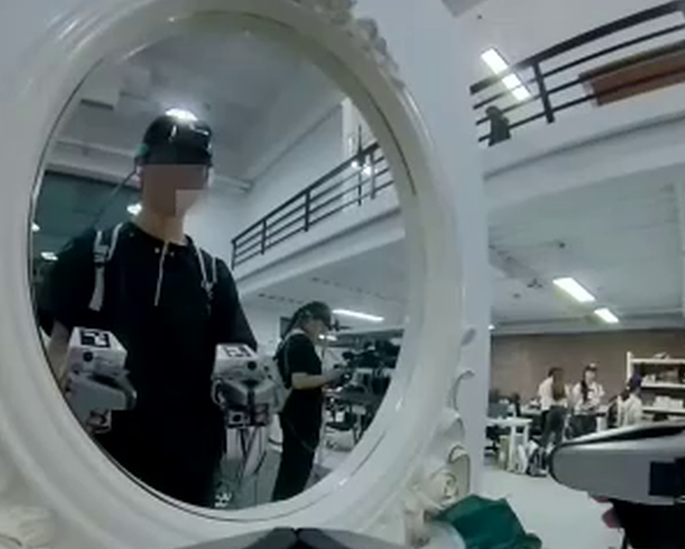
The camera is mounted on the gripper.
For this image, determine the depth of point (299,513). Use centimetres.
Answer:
The depth is 30 centimetres.
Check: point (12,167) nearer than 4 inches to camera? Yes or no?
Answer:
No
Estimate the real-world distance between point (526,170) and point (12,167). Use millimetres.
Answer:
Close to 3048 millimetres.
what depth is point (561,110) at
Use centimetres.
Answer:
260 centimetres.
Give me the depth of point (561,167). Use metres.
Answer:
Close to 2.42 metres.
